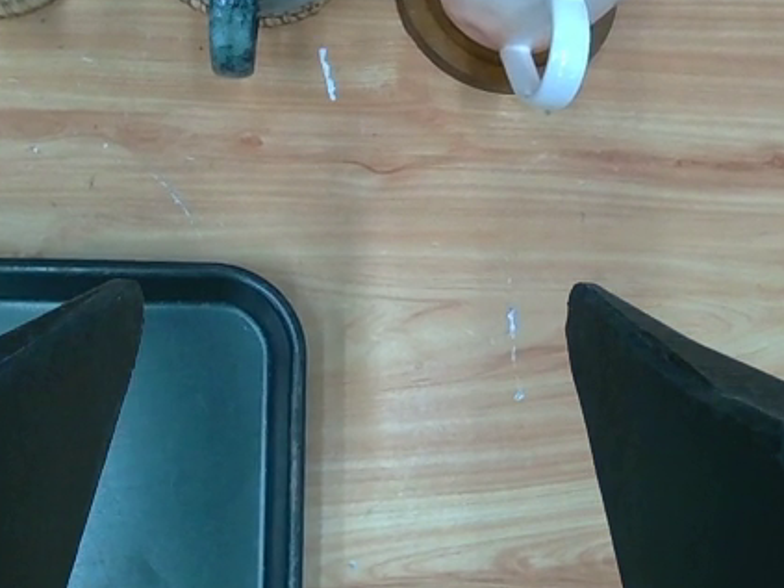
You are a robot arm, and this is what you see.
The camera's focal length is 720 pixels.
For this image, determine the depth of the brown coaster at column 471, row 63. Give it in centimeters.
33.6 cm.
Is the black tray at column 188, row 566 less than 9 cm from the gripper's fingertips?
no
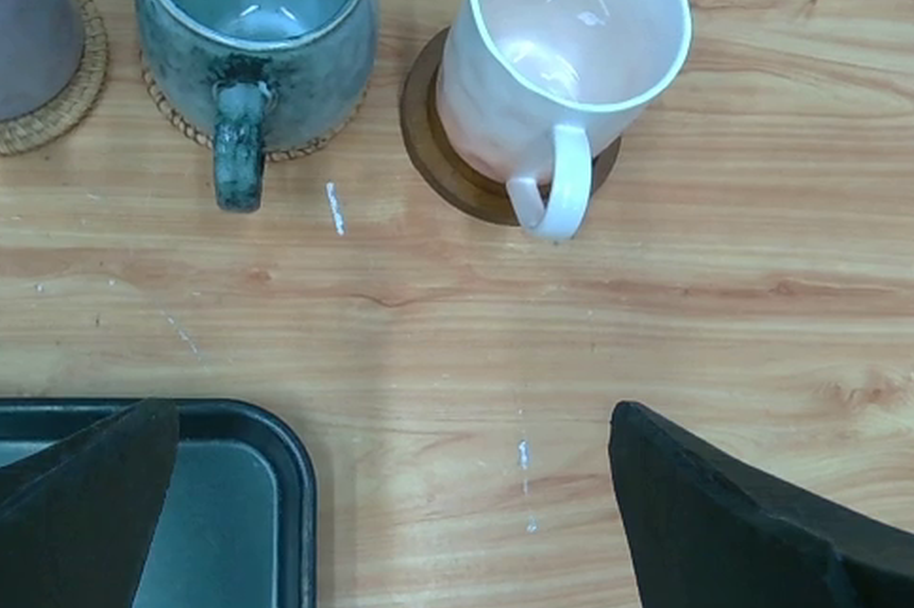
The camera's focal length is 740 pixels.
For this image, determine the depth of the brown coaster at column 461, row 187. Give it in centimeters.
34.4 cm.
